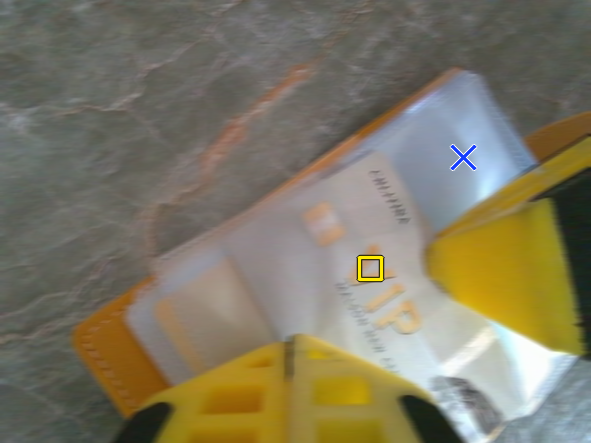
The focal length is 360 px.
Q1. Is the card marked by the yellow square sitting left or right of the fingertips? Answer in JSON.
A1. {"answer": "right"}

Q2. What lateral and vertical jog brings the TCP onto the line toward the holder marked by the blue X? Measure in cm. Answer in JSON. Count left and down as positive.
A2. {"left_cm": -6.0, "down_cm": -3.7}

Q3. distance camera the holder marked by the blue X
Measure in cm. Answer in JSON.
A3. {"answer_cm": 12.9}

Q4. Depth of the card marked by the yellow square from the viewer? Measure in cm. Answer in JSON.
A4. {"answer_cm": 10.4}

